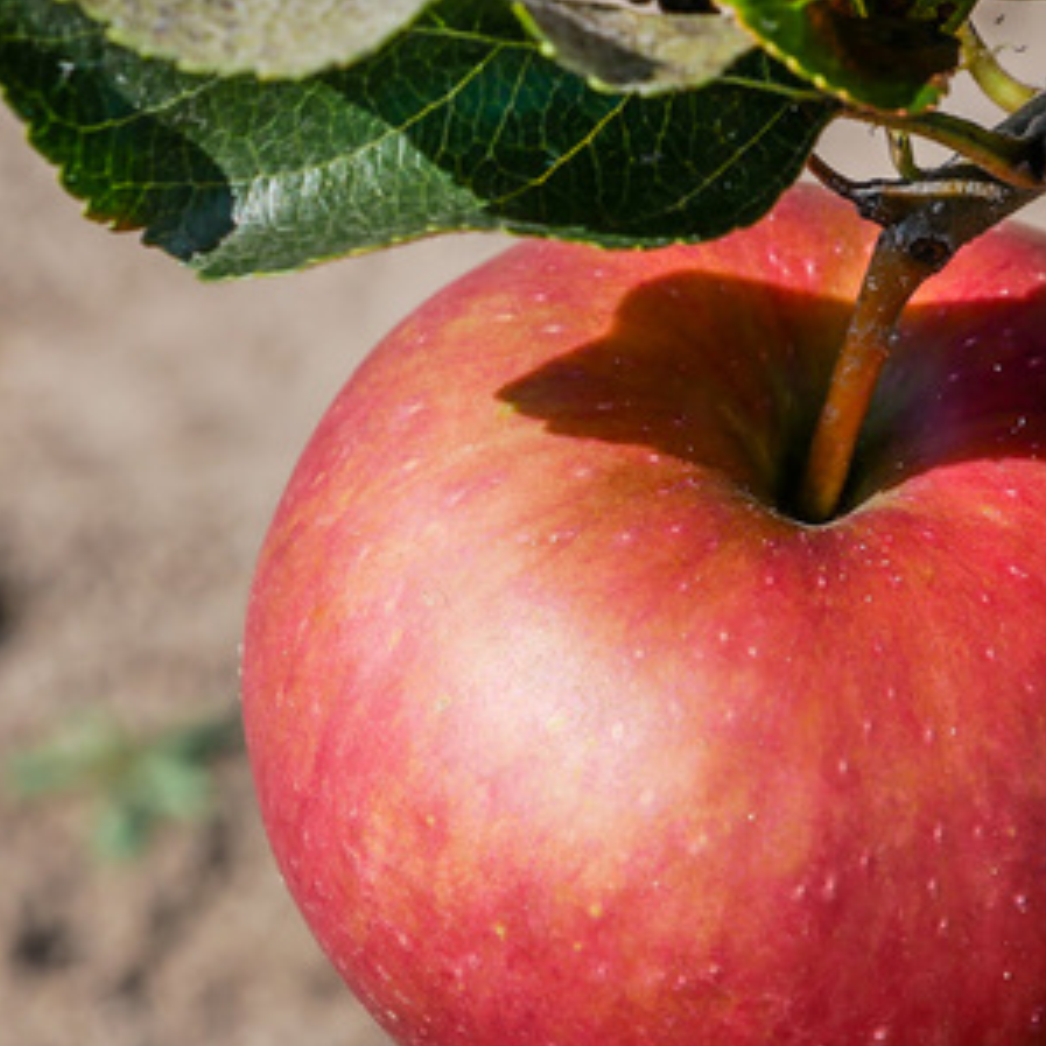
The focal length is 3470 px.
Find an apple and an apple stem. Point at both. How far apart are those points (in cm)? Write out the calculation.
Apple: at (792, 711), depth ~ 24.2 cm
Apple stem: at (858, 372), depth ~ 26.1 cm
Difference across the image ~ 2.5 cm
Depth difference = 26.1 - 24.2 = 1.9 cm
Straight-line distance = sqrt(difference across the image**2 + depth difference**2) = sqrt(2.5**2 + 1.9**2) = 3.1 cm
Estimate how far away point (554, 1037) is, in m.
0.250
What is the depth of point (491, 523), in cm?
25.4
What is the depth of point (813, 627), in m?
0.247
